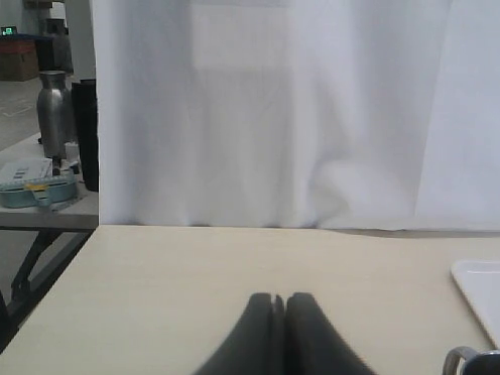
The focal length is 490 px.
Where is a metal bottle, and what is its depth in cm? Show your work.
Pixel: (53, 101)
Opposite edges: (50, 70), (60, 156)
Size in the image = √((60 - 50)² + (156 - 70)²) = 87 px
Real size ≈ 18.0 cm
Distance = focal length × real size / size in the image = 490 × 18.0 / 87 = 101.4 cm
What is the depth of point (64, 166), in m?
0.997
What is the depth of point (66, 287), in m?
0.574
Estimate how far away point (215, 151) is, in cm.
67.7
